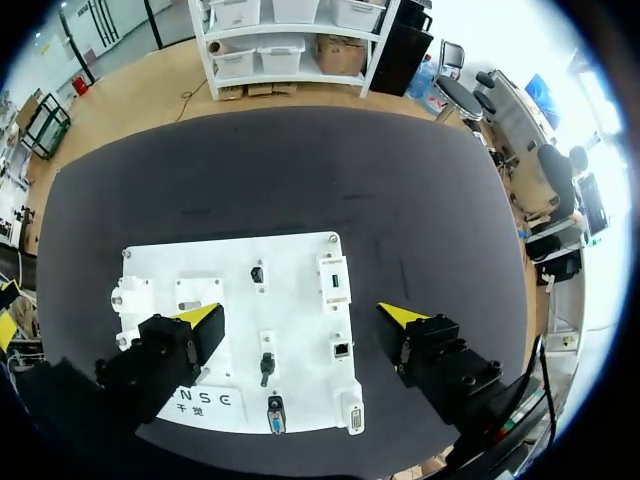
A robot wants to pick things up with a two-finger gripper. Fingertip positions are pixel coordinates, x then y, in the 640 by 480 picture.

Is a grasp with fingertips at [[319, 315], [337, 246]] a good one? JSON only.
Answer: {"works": true}

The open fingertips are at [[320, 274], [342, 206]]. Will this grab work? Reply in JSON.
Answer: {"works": false, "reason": "finger_hits_object"}

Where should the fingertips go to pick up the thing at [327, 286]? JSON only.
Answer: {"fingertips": [[307, 283], [354, 279]]}

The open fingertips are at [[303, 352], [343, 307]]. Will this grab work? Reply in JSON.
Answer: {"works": false, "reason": "misses"}

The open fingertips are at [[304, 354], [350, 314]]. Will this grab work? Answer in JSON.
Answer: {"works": false, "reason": "slips"}

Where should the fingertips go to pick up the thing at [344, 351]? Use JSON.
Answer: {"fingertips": [[318, 348], [357, 344]]}

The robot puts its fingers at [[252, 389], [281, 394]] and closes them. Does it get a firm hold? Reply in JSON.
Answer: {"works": false, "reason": "misses"}

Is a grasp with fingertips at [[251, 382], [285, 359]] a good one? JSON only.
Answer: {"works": true}

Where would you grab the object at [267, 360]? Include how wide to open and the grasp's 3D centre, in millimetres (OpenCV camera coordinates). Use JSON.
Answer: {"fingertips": [[253, 369], [283, 373]], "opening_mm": 33, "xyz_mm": [-43, 148, 189]}

